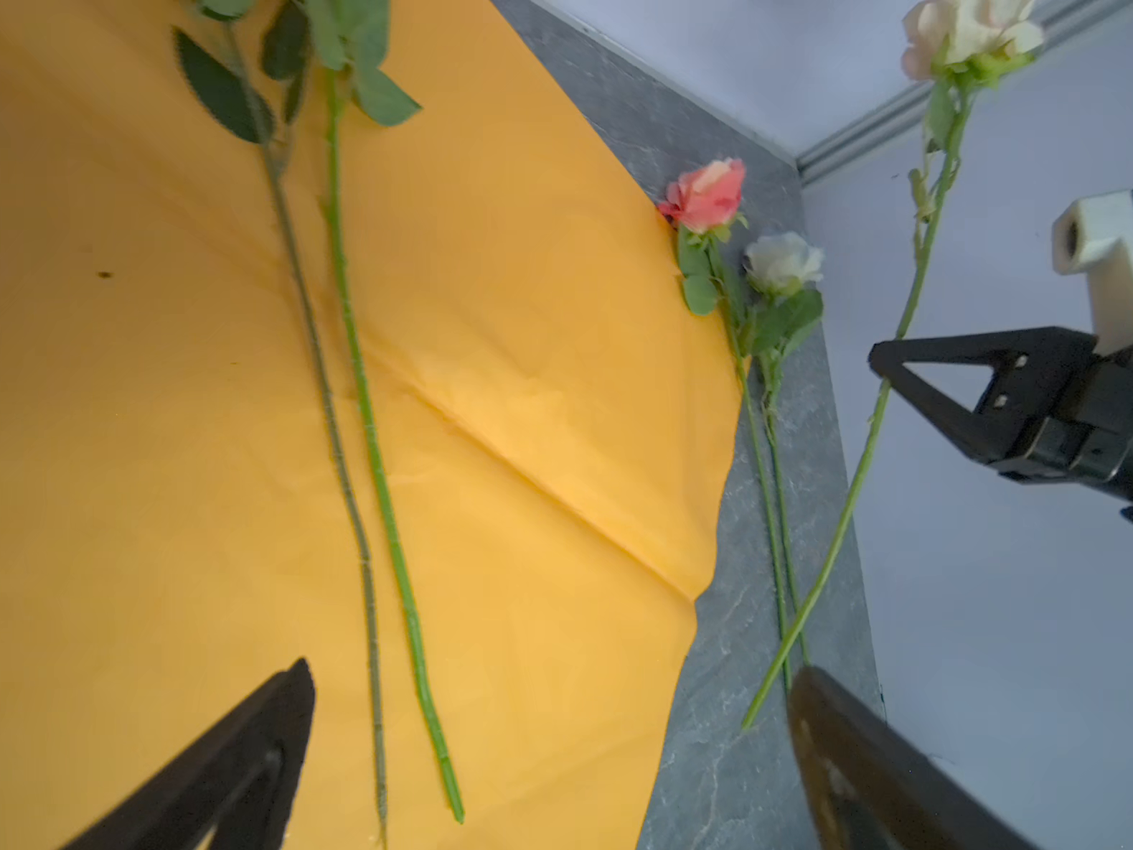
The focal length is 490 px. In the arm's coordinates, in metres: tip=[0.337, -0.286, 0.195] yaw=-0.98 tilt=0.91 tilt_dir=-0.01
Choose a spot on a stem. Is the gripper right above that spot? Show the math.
Stem: pixel (335, 103)
Going straight down, the gripper lands at: (315, 615)
Offset right in the image ≈ -0.019 m (measured parallel to the ground, though from here the point appears right of the landing spot)
Offset up in the image ≈ 0.256 m
Image right, in the arm's axes = (cos(yaw), sin(yaw)) = (cos(-0.98), sin(-0.98)) = (0.557, -0.830)
Image up, in the arm's axes = (-sin(yaw), cos(yaw)) = (0.830, 0.557)
Move = offset right * image right + offset up * image up = -0.019 * (0.557, -0.830) + 0.256 * (0.830, 0.557) = (0.202, 0.158) m
New position = tip + move = (0.337, -0.286) + (0.202, 0.158) = (0.539, -0.128) m
Length of the move = sqrt(0.202^2 + 0.158^2) = 0.256 m
Lined up (within 0.02 m)? 0.256 >= 0.02, so no
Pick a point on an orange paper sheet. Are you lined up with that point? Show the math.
Orange paper sheet: pixel (100, 558)
Going straight down, the gripper lands at: (315, 615)
Offset right in the image ≈ -0.084 m
Offset up in the image ≈ 0.026 m
Image right, in the arm's axes = (cos(yaw), sin(yaw)) = (cos(-0.98), sin(-0.98)) = (0.557, -0.830)
Image up, in the arm's axes = (-sin(yaw), cos(yaw)) = (0.830, 0.557)
Move = offset right * image right + offset up * image up = -0.084 * (0.557, -0.830) + 0.026 * (0.830, 0.557) = (-0.025, 0.084) m
New position = tip + move = (0.337, -0.286) + (-0.025, 0.084) = (0.312, -0.202) m
Length of the move = sqrt((-0.025)^2 + 0.084^2) = 0.088 m
Lined up (within 0.02 m)? 0.088 >= 0.02, so no
